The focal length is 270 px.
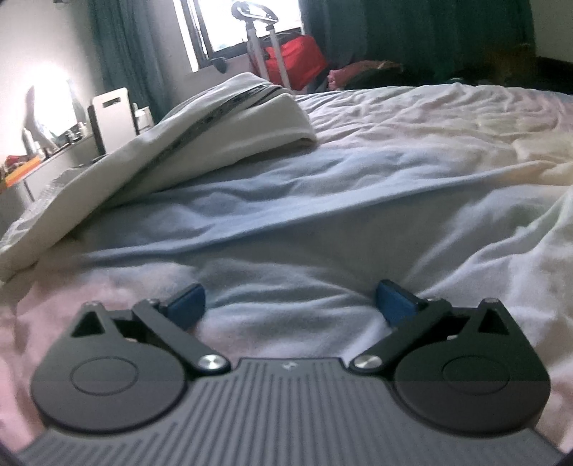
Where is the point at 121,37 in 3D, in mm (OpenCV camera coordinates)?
(-1268, -1400, 1290)

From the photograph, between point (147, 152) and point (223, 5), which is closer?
point (147, 152)

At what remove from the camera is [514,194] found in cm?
14.2

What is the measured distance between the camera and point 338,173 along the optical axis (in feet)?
0.74

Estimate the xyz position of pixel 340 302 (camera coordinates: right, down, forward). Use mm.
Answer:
(24, 39, 131)

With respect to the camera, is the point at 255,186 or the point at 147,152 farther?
the point at 147,152

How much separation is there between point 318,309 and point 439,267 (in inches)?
2.84

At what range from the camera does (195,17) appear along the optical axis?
136.2cm

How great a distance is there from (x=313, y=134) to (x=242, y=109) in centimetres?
11.6

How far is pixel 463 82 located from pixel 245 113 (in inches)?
36.11

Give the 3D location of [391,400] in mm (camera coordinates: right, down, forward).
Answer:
(21, 36, 44)

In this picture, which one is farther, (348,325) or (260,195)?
(260,195)

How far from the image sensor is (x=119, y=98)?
3.800 ft

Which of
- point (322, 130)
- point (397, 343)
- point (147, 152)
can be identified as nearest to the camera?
point (397, 343)

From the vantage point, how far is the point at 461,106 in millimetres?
328

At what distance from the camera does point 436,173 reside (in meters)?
0.19

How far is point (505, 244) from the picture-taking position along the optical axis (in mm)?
118

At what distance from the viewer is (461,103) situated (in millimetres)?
341

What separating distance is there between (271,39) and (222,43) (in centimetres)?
70.4

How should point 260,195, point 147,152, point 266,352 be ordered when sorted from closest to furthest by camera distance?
point 266,352 < point 260,195 < point 147,152

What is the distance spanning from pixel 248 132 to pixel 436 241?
0.27 m

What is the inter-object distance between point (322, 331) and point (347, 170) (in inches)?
5.86

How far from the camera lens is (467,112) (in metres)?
0.30
